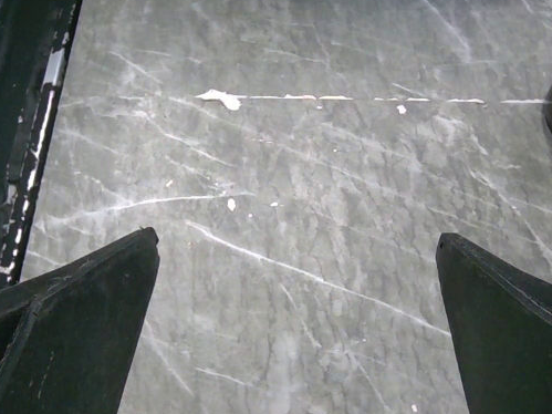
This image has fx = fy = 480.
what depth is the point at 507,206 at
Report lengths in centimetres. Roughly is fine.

32 centimetres

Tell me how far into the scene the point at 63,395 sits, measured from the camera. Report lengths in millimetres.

101 millimetres

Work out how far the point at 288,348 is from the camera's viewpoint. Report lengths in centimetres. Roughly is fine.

30 centimetres

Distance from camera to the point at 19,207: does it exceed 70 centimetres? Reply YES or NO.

NO

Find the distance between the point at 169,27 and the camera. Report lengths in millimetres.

381 millimetres

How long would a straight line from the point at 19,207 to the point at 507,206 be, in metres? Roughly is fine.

0.33 metres

